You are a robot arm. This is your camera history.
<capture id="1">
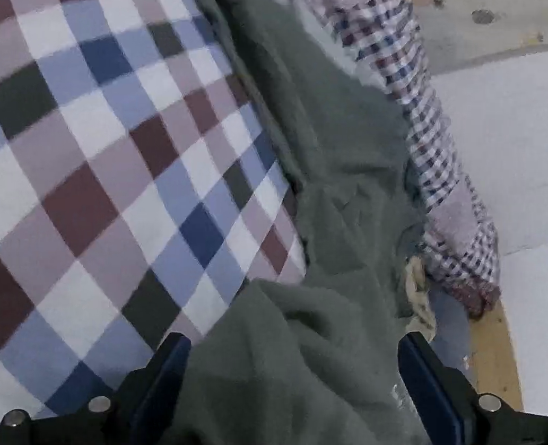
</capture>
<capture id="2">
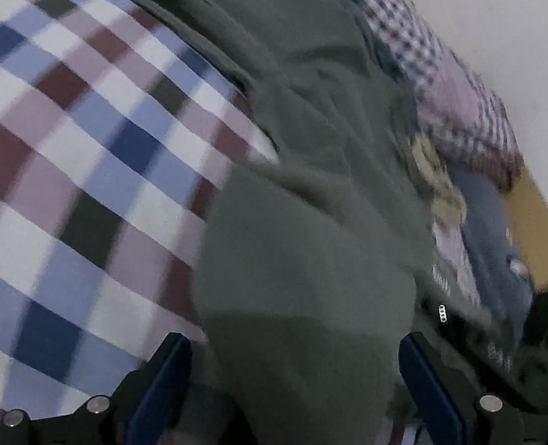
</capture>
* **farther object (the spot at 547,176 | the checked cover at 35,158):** spot at 547,176
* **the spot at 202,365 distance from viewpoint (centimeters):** 14
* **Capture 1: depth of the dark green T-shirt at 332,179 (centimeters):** 33
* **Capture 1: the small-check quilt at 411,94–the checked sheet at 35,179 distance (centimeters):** 90
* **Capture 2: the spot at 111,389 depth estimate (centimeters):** 11
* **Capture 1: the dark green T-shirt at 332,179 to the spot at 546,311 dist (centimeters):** 153
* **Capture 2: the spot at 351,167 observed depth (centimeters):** 33
